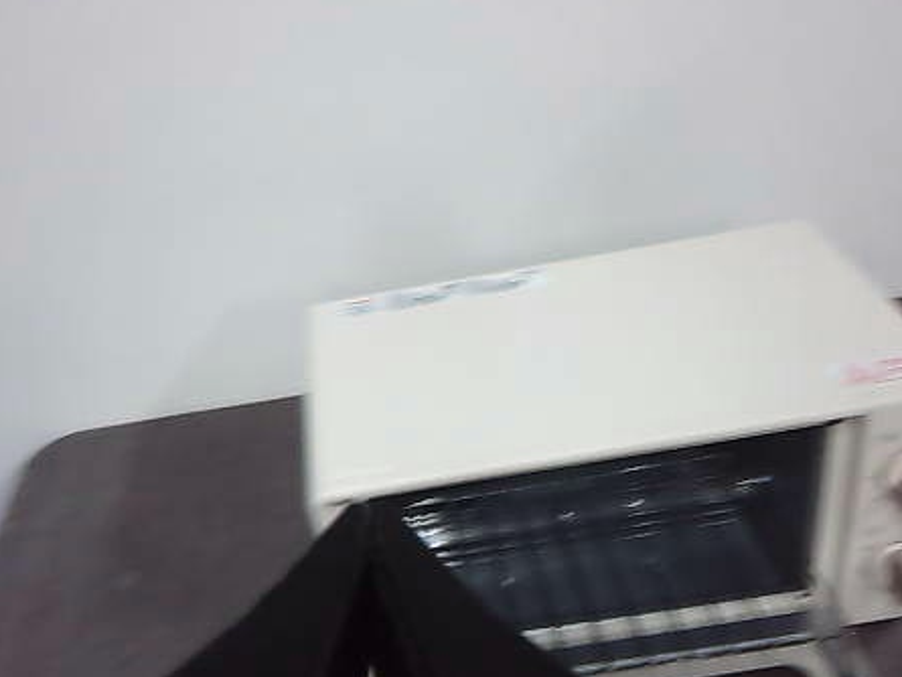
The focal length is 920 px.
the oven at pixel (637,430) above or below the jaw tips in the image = above
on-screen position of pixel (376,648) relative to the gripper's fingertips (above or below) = below
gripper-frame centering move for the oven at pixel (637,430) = 14.3 centimeters right, 14.3 centimeters down
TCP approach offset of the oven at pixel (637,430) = 34.2 centimeters
